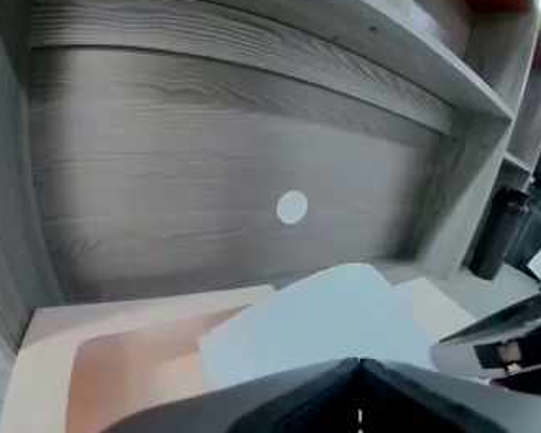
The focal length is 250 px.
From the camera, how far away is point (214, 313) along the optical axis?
0.233 metres

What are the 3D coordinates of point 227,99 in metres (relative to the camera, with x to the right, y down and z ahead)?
(-0.051, -0.126, 0.273)

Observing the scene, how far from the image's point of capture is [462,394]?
1.88 inches

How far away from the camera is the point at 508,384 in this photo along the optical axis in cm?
10.1

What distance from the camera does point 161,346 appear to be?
8.95 inches

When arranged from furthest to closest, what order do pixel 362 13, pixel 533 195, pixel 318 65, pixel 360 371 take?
1. pixel 533 195
2. pixel 318 65
3. pixel 362 13
4. pixel 360 371

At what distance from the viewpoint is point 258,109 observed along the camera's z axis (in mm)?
288

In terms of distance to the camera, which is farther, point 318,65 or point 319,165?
point 319,165

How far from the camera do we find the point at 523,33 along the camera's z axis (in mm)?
228

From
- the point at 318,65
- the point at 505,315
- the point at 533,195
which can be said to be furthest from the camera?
the point at 533,195

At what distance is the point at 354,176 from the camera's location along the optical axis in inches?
14.62

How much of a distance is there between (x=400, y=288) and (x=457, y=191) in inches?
8.73

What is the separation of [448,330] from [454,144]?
346mm

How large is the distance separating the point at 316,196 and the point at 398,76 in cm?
21.5

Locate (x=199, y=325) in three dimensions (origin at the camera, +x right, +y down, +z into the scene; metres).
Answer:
(-0.071, 0.099, 0.231)

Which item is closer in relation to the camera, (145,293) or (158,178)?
(158,178)

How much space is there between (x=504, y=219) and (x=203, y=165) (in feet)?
1.826

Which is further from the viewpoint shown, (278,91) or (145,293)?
(145,293)

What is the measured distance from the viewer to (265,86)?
0.277 metres

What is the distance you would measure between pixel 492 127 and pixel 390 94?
20.3 cm

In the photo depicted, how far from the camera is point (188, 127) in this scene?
0.893 ft

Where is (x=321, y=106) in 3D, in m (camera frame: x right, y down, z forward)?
(0.059, -0.143, 0.307)

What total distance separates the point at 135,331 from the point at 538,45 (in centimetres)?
79.0
